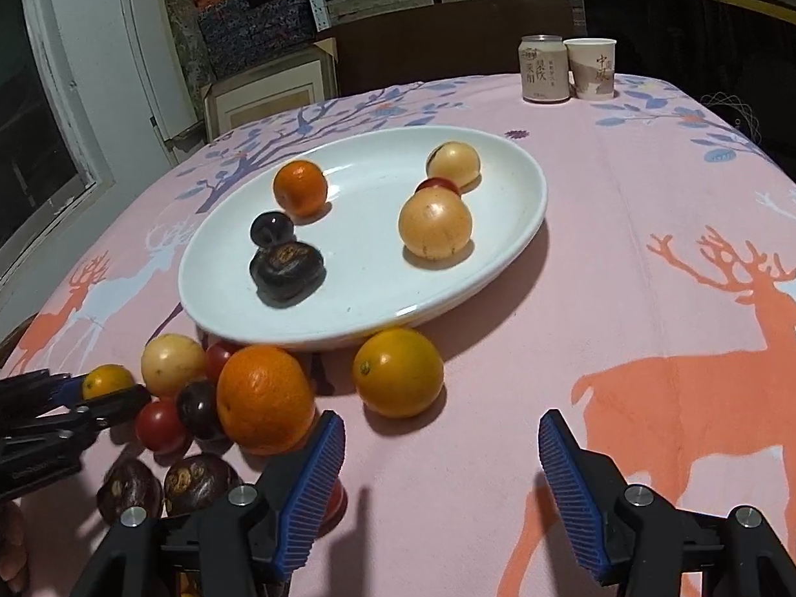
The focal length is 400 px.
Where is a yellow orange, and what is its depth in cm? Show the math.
Location: (398, 371)
Opposite edges: (375, 335), (422, 412)
Apparent size = √((422 − 375)² + (412 − 335)²) = 90 px
Real size ≈ 3.6 cm
Distance from the camera = focal length × real size ÷ apparent size = 400 × 3.6 ÷ 90 = 16.0 cm
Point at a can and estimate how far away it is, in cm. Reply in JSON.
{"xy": [543, 68], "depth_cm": 42.3}
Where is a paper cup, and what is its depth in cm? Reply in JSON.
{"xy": [592, 66], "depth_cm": 41.4}
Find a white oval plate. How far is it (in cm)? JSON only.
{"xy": [375, 302], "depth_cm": 21.5}
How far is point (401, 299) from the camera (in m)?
0.214
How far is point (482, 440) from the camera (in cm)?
15.7
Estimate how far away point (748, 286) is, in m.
0.184
